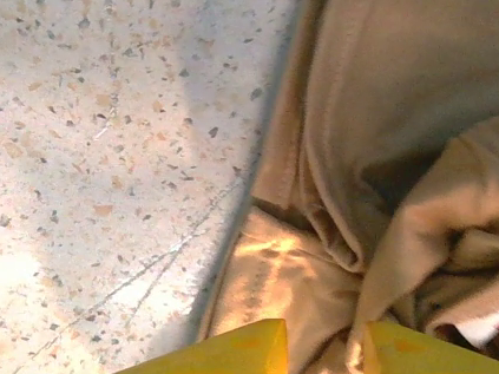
> Sideways and up-down adjustment to point the claw at the tan cloth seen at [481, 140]? No need to be exact. Reply in plain English.
45 millimeters to the right and 21 millimeters up, then it's aligned.
> If we only count the gripper's forward direction, how far is the white tag from the fingertips? No need to be exact. Tell me briefly.
Something like 30 millimeters.
> How far forward must the end effector still travel before its fingertips draw even with the tan cloth? No need to be exact. Tell me briefly.
Around 58 millimeters to go.
> which way to nudge the arm for the white tag, left or right
Tell me briefly.
Right, no doubt.
